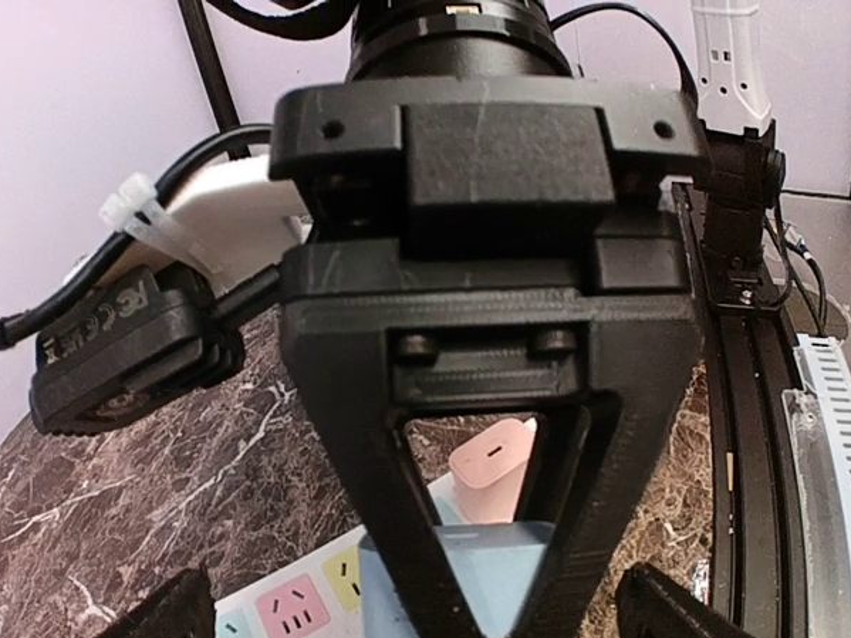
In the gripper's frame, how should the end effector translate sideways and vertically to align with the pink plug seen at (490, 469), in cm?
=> It's 3.4 cm to the right and 5.4 cm down.
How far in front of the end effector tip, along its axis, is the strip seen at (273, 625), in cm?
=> Roughly 7.3 cm ahead of the tips.
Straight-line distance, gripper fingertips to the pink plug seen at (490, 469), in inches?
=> The gap is 5.1 in.
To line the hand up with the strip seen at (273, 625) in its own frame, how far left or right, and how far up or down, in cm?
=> The sideways and vertical offset from the gripper's axis to the strip seen at (273, 625) is 7.2 cm to the left and 13.0 cm down.
